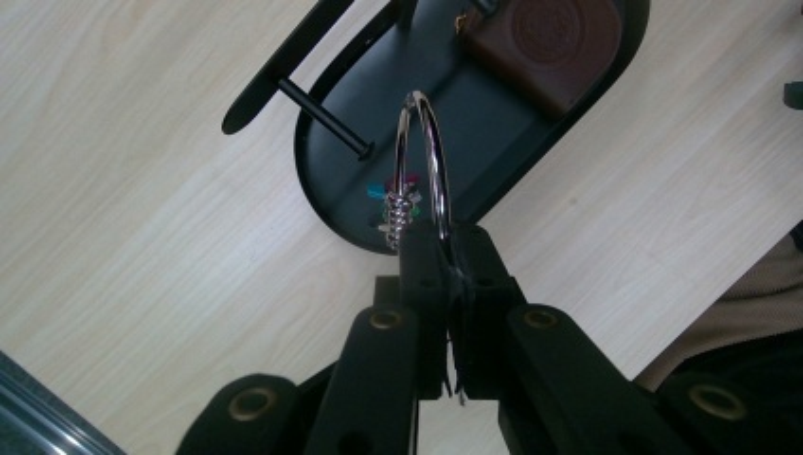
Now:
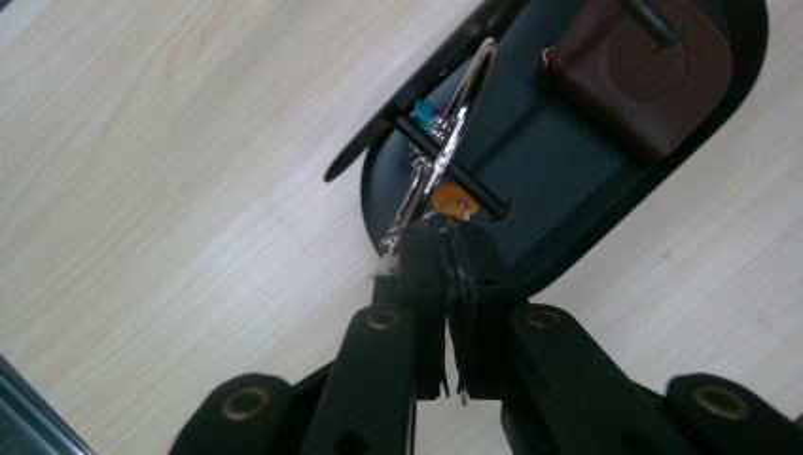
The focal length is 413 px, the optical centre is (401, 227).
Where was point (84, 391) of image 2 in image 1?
[51, 351]
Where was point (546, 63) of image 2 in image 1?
[458, 30]
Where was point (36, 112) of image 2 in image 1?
out of view
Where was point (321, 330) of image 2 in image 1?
[270, 283]
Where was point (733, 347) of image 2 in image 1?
[631, 279]
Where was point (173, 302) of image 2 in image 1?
[129, 264]
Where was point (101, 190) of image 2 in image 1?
[48, 162]
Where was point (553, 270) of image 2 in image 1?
[476, 218]
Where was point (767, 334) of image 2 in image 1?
[658, 266]
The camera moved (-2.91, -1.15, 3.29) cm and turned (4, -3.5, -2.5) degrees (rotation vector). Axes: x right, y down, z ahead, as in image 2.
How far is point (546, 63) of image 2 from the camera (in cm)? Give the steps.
In image 1: (458, 30)
Lens distortion: small
With the camera's turn undone = (458, 30) rotated by (-4, 3.5, 2.5) degrees = (490, 66)
Disparity in x = 490 - 546 = -56 px
Pixels from centre = 490 - 401 = 89 px
Depth = (focal length * move right - pixels from centre * move ahead) / disparity = (413 * (-2.91) - 89 * 3.29) / (-56) = (-1201.83 - 292.81) / (-56) = -1494.64 / (-56) = 26.7 cm
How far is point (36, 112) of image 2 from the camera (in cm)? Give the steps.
In image 1: out of view, so can't triangulate
Depth by eye ≈ 29.0 cm
